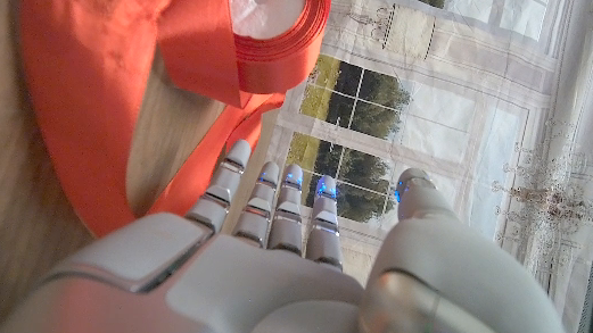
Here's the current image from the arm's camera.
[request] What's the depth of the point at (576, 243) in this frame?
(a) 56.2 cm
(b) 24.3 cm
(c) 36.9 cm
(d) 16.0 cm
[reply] a
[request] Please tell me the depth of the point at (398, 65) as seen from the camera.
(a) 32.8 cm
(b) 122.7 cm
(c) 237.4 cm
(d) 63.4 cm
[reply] d
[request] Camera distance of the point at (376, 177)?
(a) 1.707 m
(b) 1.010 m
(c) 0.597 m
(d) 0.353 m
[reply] c
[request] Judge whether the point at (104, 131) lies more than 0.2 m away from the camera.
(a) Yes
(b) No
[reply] b
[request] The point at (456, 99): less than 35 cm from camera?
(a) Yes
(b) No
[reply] b
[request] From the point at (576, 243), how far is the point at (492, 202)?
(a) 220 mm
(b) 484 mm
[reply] a
